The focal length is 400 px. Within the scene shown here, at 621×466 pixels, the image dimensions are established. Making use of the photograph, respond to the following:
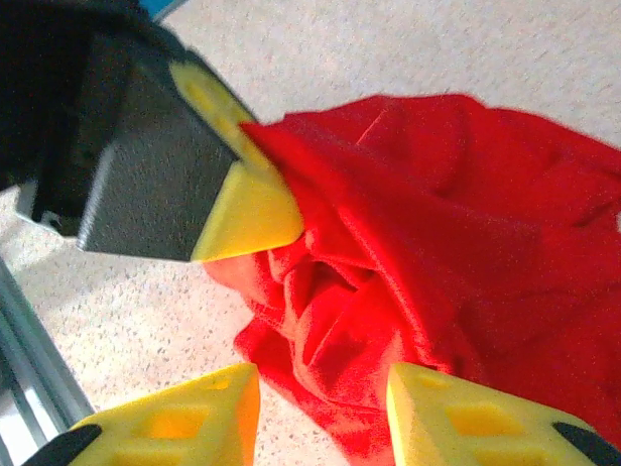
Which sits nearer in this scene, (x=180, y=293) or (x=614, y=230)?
(x=614, y=230)

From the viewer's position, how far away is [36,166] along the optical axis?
0.113 m

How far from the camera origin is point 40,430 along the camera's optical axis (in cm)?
32.7

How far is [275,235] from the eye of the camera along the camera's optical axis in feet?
0.422

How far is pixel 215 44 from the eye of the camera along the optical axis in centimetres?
52.3

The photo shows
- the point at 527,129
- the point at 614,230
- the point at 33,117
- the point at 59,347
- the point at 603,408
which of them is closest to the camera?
the point at 33,117

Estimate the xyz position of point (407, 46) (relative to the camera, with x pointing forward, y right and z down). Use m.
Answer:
(0.437, 0.108, -0.207)

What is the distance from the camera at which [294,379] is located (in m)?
0.279

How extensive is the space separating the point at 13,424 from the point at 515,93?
53.9 centimetres

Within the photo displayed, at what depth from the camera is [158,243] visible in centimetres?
11.6

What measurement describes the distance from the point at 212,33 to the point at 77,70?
494 mm

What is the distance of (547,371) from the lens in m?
0.242

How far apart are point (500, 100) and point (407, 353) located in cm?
32.0

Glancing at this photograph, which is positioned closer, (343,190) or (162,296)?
(343,190)

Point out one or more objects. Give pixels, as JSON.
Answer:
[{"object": "red cloth", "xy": [477, 212]}]

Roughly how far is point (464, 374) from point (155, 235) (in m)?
0.115

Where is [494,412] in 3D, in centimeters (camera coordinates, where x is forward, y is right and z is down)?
(6.9, 3.3, 3.2)

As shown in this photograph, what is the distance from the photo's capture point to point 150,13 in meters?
0.657
